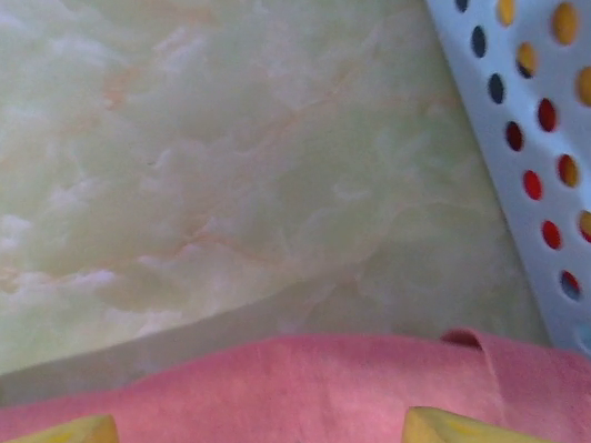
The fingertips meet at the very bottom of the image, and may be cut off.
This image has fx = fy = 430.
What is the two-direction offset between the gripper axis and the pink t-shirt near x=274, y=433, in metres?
Right: 0.005 meters, then down: 0.034 meters.
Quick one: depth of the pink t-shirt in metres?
0.137 meters.
